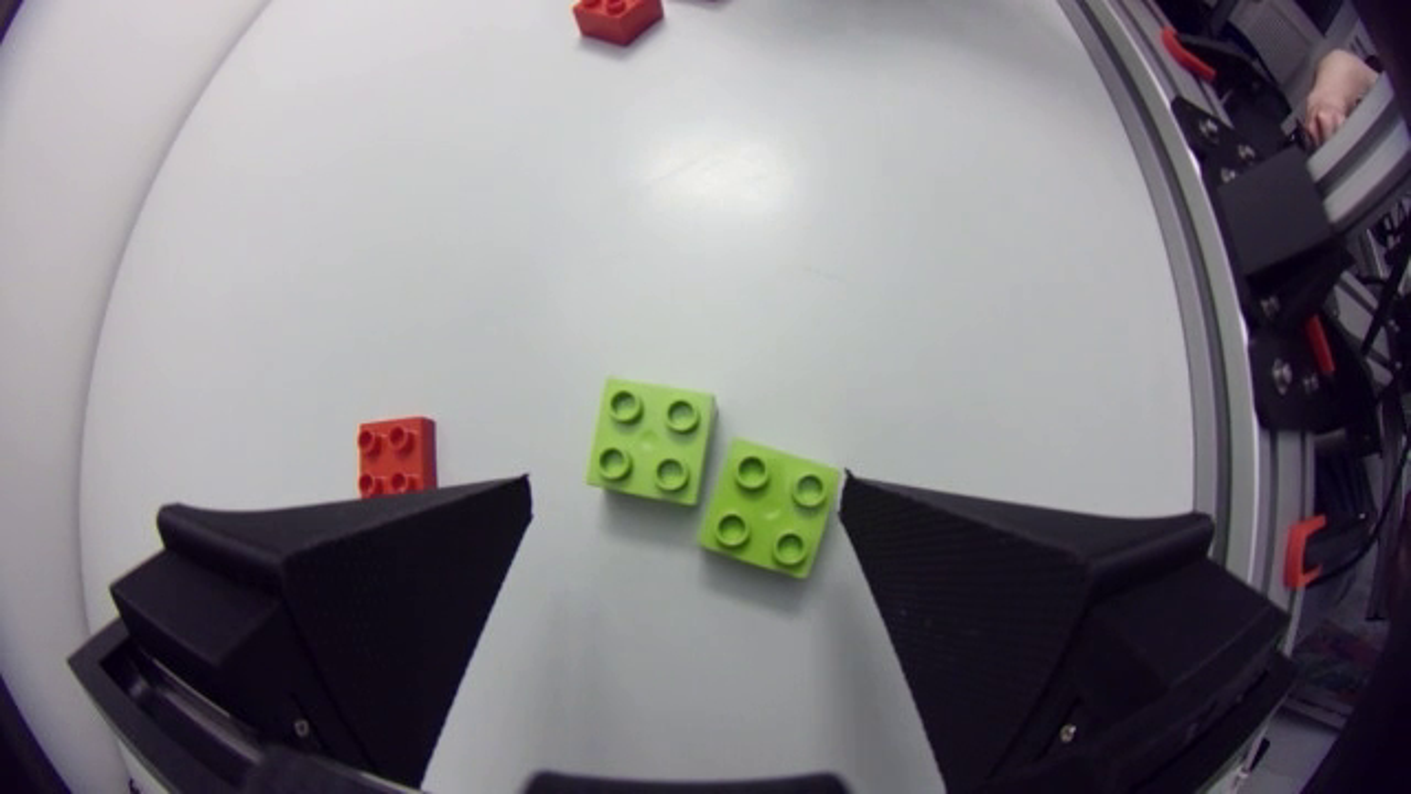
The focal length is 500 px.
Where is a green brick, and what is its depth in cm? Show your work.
Pixel: (777, 488)
Edge pixels: (750, 564), (787, 455)
Apparent span = √((787 - 750)² + (564 - 455)²) = 115 px
Physical span ≈ 3.1 cm
Depth = focal length · physical span / apparent span = 500 · 3.1 / 115 = 13.5 cm
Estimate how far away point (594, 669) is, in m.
0.14
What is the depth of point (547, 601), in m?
0.14
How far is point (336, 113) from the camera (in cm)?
23.2
